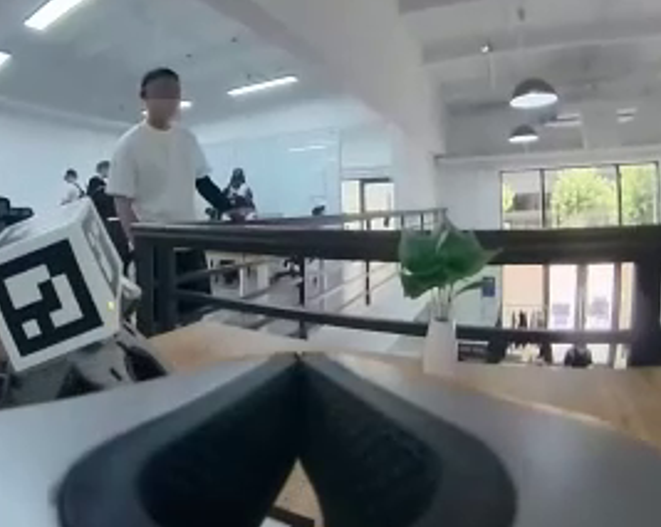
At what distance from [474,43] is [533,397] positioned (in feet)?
16.670

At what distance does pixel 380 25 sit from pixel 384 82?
0.602m

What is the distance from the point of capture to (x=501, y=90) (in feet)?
16.552

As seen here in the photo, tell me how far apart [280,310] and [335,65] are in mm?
2166

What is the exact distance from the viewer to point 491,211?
5.340 m

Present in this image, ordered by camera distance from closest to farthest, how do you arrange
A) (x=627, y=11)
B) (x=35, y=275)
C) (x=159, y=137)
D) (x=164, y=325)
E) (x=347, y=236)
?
1. (x=35, y=275)
2. (x=347, y=236)
3. (x=164, y=325)
4. (x=159, y=137)
5. (x=627, y=11)

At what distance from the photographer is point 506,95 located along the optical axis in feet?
16.750

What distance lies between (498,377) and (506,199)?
206.38 inches

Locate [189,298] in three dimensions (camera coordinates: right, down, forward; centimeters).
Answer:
(-46.9, 12.8, 122.1)

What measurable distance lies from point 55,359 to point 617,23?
19.391ft

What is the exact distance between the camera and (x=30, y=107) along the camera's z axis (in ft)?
13.424

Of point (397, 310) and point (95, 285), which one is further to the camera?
point (397, 310)

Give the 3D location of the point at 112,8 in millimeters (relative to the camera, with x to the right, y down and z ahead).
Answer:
(-2567, -2898, 3259)

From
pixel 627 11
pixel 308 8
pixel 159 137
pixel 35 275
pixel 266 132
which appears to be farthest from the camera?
pixel 266 132

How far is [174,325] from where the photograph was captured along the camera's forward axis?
1.340 m

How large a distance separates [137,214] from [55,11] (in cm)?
244.6

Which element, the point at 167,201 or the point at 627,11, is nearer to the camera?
the point at 167,201

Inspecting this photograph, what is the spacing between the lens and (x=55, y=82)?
4.241m

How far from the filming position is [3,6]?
2694mm

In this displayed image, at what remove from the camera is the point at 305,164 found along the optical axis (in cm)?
537.9

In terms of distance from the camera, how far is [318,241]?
3.100ft

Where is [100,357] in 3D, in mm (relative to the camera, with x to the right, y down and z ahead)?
(-134, 61, 202)

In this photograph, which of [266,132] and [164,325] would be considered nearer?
[164,325]
